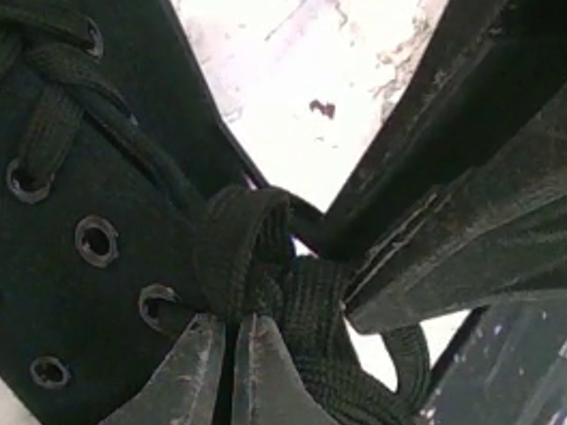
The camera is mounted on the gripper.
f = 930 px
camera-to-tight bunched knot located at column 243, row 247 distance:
0.154 m
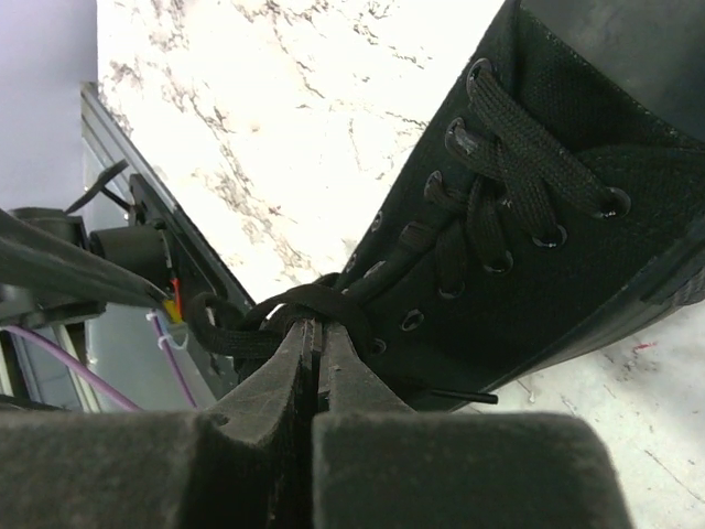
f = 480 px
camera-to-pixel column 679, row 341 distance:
0.142 m
